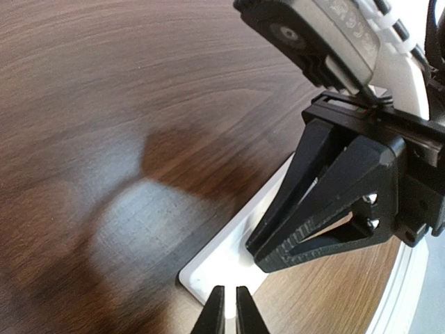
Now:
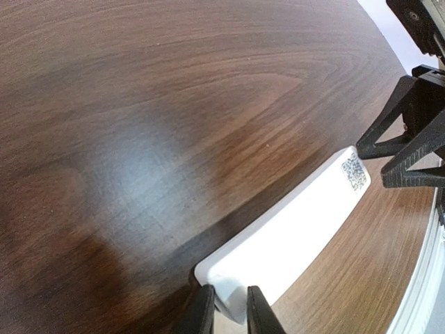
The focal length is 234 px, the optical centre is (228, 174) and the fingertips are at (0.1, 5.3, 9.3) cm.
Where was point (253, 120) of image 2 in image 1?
[226, 133]
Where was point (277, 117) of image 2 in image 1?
[249, 129]
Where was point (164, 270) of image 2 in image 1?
[151, 267]
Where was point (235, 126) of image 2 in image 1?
[209, 139]
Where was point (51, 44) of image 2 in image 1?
[44, 69]
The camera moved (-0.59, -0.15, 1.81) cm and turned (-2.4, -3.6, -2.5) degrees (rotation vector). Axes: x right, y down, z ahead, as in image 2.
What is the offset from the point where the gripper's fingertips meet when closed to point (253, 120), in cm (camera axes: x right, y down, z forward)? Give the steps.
In image 1: (226, 133)
Lens distortion: too large to triangulate
Depth: about 14.9 cm
Right of the camera = (x - centre x) * depth / focal length = (253 - 228) * 14.9 / 234 = 1.6 cm
Down from the camera = (y - centre y) * depth / focal length = (120 - 174) * 14.9 / 234 = -3.4 cm
Offset = (right, down, depth) - fingertips = (1.6, -3.4, 14.9) - (0.1, 5.3, 9.3) = (1.5, -8.7, 5.6) cm
If I closed now, would that point be between the fingertips? no
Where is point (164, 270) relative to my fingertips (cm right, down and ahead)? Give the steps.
In image 1: (151, 267)
Lens distortion: too large to triangulate
Depth: about 10.3 cm
Right of the camera: about -3.1 cm
Down from the camera: about 4.6 cm
Offset = (right, down, depth) - fingertips = (-3.1, 4.6, 10.3) - (0.1, 5.3, 9.3) = (-3.2, -0.7, 1.0) cm
If I closed now, would that point be between the fingertips? maybe
